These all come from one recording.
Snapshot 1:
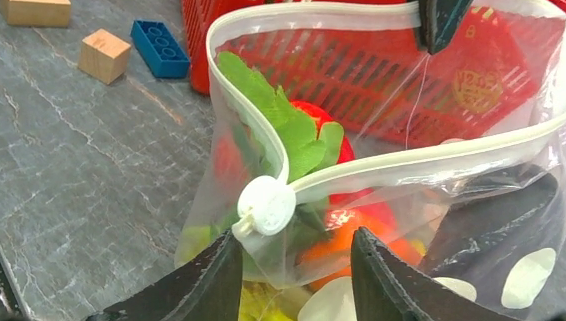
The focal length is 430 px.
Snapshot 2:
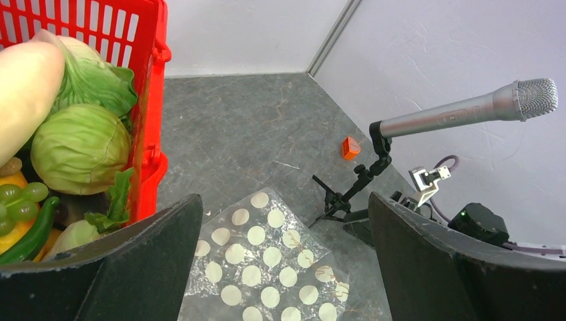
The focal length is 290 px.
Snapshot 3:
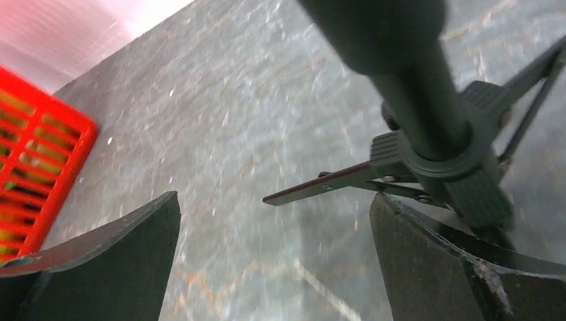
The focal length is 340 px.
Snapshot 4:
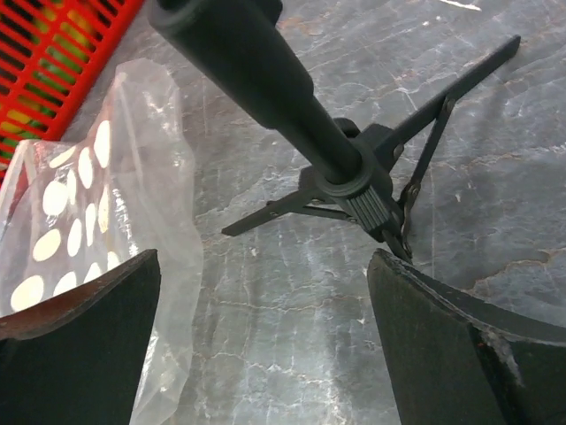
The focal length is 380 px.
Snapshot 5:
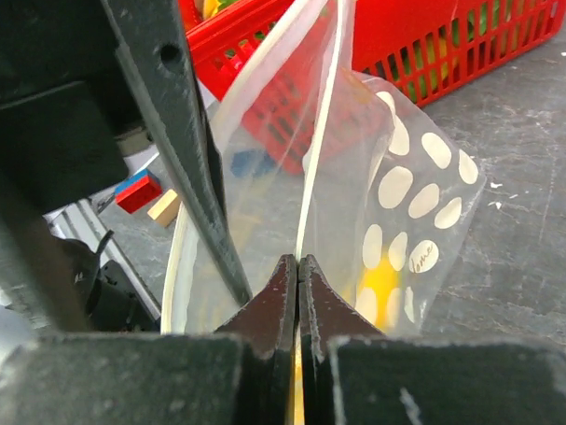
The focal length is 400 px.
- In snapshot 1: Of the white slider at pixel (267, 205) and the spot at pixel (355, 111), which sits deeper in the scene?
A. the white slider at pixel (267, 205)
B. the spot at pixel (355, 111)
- B
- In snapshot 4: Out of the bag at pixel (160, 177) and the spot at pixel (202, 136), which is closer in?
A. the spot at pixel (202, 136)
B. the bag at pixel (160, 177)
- B
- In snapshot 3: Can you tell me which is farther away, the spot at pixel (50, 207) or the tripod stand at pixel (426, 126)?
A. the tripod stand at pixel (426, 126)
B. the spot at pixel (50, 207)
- B
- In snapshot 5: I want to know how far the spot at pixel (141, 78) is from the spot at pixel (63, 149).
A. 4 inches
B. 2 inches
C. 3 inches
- B
